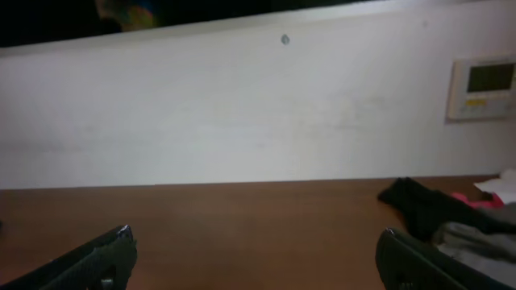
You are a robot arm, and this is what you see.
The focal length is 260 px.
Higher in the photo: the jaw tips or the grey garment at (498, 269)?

the jaw tips

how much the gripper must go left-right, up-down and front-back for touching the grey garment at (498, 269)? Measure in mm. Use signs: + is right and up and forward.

(270, -177, 137)

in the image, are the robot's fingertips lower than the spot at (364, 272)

no

